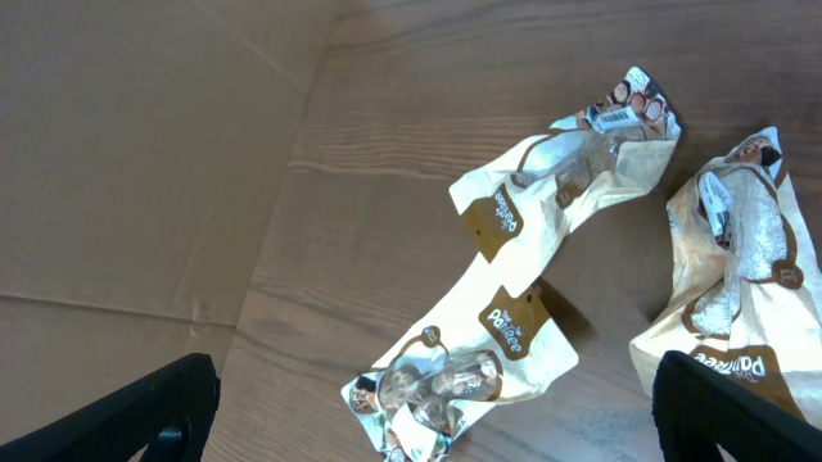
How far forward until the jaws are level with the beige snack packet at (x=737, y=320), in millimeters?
170 millimeters

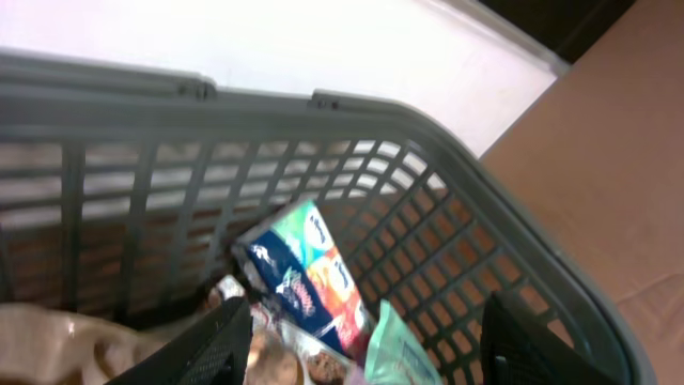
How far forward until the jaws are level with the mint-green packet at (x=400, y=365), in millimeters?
140 millimeters

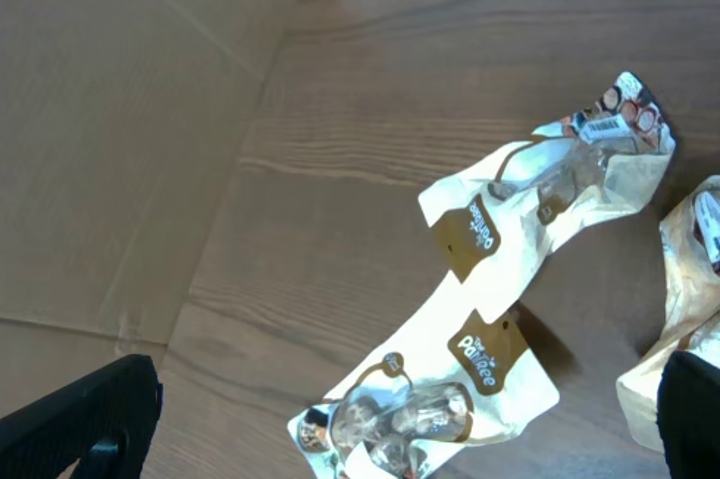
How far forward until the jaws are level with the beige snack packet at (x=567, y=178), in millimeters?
300 millimeters

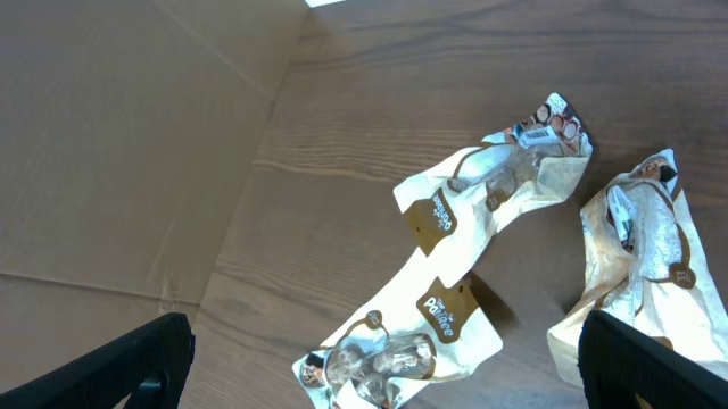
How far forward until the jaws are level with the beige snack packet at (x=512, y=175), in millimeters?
301 millimeters

